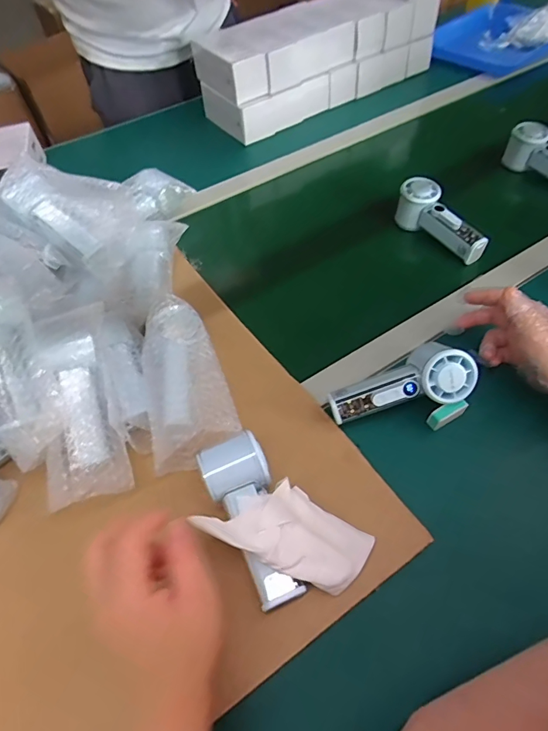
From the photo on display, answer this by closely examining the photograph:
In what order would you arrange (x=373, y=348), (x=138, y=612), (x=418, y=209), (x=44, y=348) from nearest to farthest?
(x=138, y=612) < (x=44, y=348) < (x=373, y=348) < (x=418, y=209)

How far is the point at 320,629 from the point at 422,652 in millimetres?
82

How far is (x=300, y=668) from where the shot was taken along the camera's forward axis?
1.181 feet

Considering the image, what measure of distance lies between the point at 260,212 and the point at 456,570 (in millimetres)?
832

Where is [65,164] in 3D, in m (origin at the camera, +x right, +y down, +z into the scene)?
(-0.505, -0.486, 1.088)

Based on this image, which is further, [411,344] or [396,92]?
[396,92]

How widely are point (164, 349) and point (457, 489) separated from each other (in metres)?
0.34

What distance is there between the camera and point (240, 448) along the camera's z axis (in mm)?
416

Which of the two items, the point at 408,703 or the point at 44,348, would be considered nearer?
the point at 408,703

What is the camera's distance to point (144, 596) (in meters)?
0.29

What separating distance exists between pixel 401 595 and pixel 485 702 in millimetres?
117

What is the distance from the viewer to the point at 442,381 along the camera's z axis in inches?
18.06

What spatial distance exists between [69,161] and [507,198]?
38.12 inches

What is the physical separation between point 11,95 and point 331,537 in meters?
1.90

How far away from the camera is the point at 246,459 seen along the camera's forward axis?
1.353ft

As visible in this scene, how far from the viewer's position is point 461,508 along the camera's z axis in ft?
1.45

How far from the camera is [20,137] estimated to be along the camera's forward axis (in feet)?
2.61

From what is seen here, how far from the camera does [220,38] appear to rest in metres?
0.91

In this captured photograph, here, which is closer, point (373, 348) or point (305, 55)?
point (373, 348)

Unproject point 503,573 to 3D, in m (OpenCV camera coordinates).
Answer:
(0.200, 0.181, 0.392)

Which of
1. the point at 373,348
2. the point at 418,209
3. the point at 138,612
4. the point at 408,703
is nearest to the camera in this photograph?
the point at 138,612

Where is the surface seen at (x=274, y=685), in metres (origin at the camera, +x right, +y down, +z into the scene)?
(0.000, 0.251, 0.353)

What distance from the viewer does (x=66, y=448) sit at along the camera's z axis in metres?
0.41
